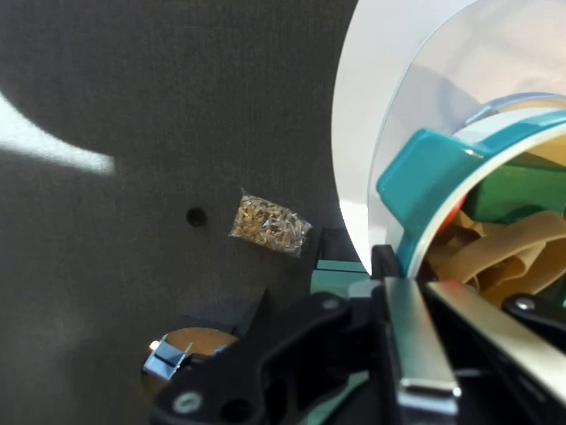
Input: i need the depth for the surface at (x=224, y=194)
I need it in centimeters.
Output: Around 156.6 centimeters.
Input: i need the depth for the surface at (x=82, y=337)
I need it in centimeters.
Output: Around 186.7 centimeters.
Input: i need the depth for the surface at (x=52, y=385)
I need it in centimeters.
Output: Around 197.8 centimeters.
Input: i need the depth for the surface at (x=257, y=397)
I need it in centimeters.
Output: Around 8.3 centimeters.
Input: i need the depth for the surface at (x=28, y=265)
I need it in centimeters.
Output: Around 180.2 centimeters.
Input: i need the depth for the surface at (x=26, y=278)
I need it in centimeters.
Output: Around 182.3 centimeters.
